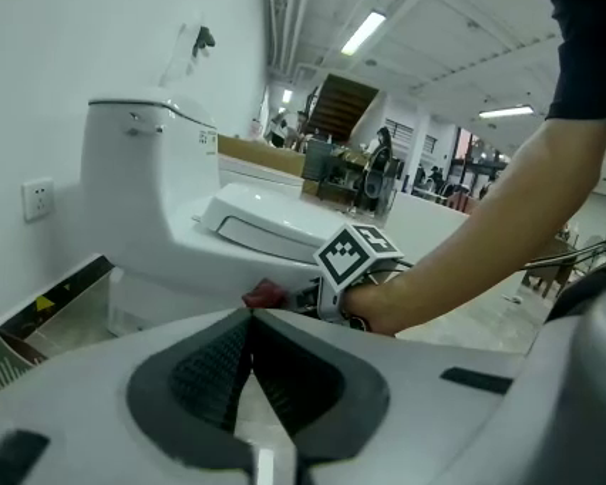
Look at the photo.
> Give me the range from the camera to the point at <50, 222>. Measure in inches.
12.2
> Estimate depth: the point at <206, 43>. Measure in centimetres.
70.5
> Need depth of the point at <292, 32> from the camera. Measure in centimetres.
238.1
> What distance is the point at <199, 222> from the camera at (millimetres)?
373
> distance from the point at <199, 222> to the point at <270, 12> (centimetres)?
338.7
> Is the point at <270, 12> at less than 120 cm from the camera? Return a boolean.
false
